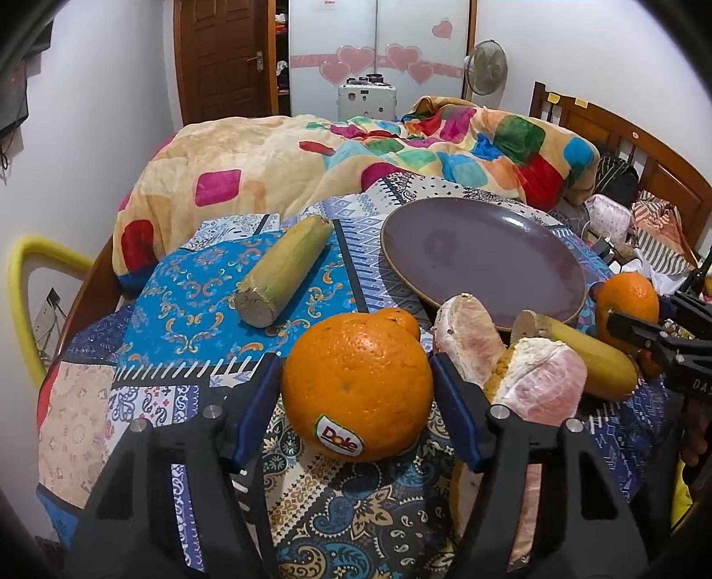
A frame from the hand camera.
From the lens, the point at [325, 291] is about 8 in away.
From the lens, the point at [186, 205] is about 17 in away.
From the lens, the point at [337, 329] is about 4 in away.
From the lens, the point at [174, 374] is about 6 in away.
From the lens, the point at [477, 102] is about 61 in away.
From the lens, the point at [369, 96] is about 54 in away.
